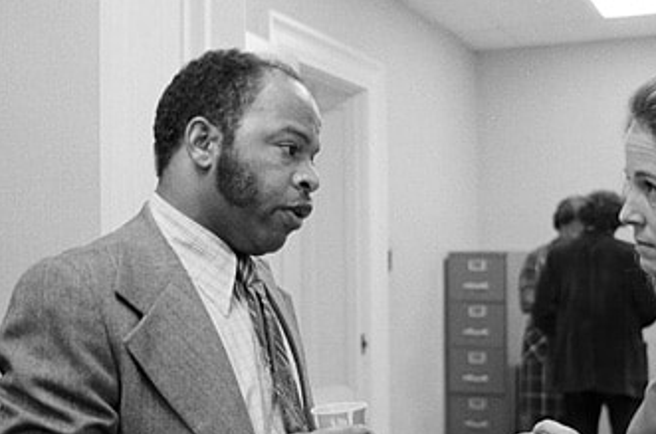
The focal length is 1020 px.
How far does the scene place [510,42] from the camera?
21.9 ft

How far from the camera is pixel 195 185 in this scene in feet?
4.60

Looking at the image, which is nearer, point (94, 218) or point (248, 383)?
point (248, 383)

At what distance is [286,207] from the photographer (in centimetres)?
139

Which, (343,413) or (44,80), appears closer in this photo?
(343,413)

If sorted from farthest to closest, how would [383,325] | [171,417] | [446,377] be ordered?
[446,377]
[383,325]
[171,417]

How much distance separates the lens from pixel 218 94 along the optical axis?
1.40 m

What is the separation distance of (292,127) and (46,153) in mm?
687

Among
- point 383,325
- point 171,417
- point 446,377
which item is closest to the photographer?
point 171,417

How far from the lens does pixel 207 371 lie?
1.28 meters

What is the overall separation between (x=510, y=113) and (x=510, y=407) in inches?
80.6

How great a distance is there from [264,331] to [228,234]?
0.15m

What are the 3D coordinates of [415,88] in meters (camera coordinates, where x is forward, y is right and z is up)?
(5.75, 0.49, 0.71)

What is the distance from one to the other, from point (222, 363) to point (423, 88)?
4.73m

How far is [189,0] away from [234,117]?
57cm

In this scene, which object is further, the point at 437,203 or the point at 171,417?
the point at 437,203

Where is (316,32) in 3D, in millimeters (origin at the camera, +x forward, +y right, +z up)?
(4437, -50, 785)

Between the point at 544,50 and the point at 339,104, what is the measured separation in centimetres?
232

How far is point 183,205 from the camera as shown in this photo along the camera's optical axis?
1.41m

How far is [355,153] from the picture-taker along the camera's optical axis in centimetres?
502

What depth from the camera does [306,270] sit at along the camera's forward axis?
16.4ft

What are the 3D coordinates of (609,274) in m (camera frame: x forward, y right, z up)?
(4.52, 1.25, -0.26)

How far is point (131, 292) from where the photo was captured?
1.29 meters
